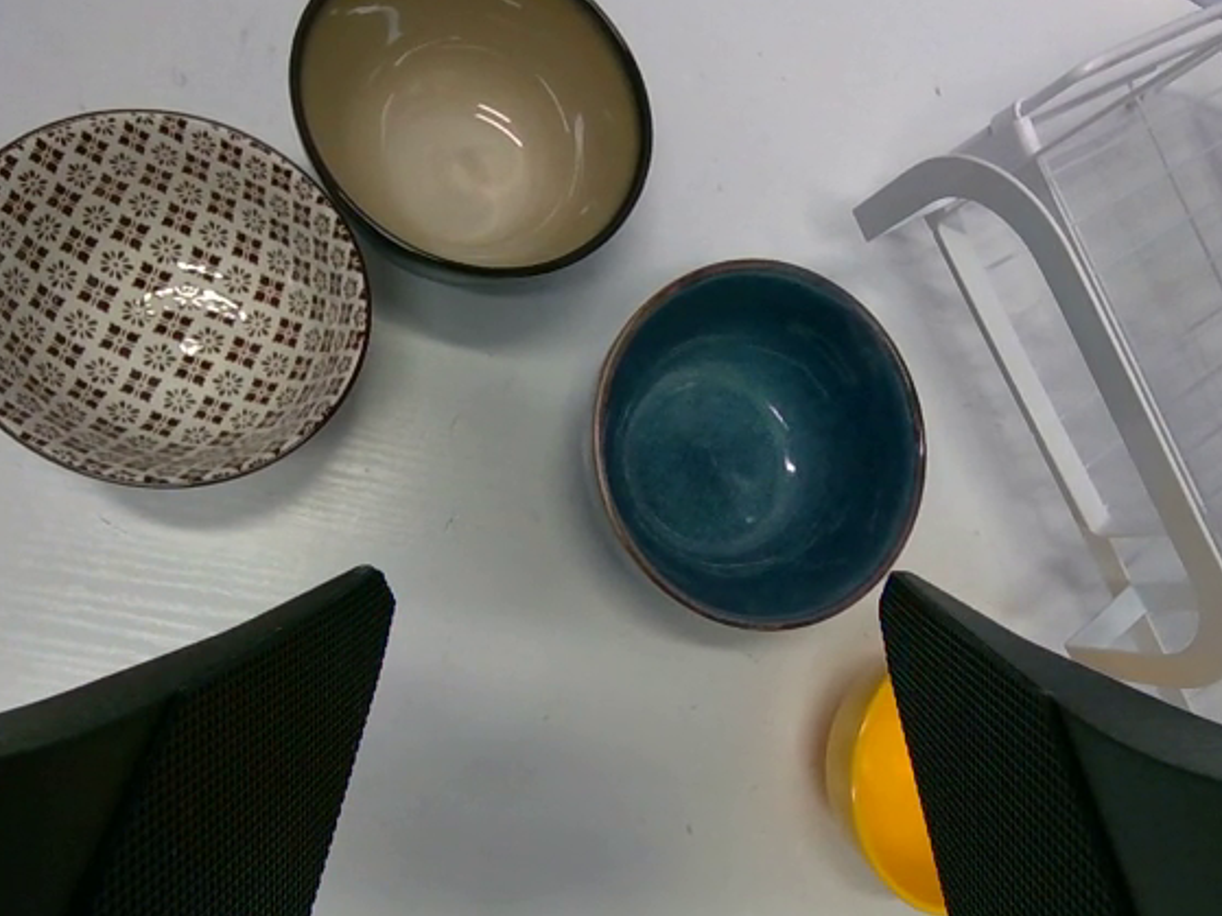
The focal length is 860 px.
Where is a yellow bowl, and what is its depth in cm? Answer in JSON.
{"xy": [875, 729], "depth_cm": 36.8}
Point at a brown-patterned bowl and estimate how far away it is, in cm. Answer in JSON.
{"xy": [171, 304], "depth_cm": 29.8}
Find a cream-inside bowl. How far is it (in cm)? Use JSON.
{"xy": [473, 106], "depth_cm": 33.9}
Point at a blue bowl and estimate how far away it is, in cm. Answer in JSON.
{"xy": [759, 440], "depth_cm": 38.3}
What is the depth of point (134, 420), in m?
0.285
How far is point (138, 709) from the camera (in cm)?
8.5
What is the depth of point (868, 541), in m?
0.345
